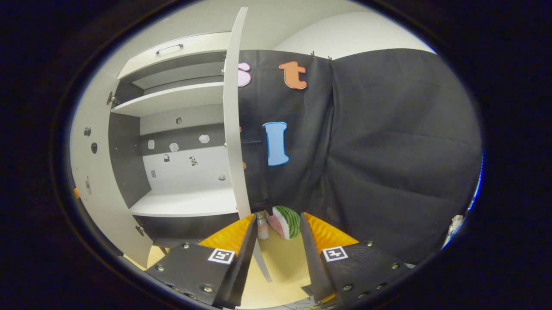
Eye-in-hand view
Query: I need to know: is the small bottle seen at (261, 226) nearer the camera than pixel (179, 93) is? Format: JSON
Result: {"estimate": false}
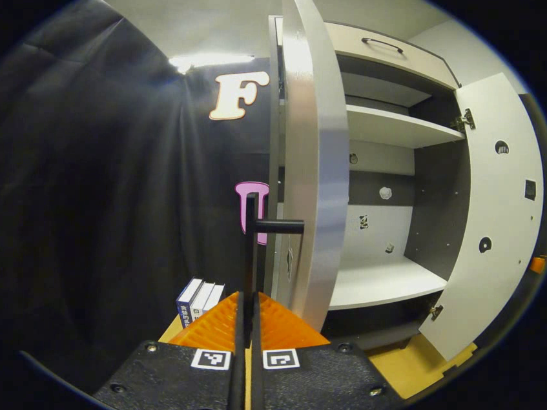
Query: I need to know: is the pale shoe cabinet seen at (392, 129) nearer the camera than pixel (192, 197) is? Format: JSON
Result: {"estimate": true}
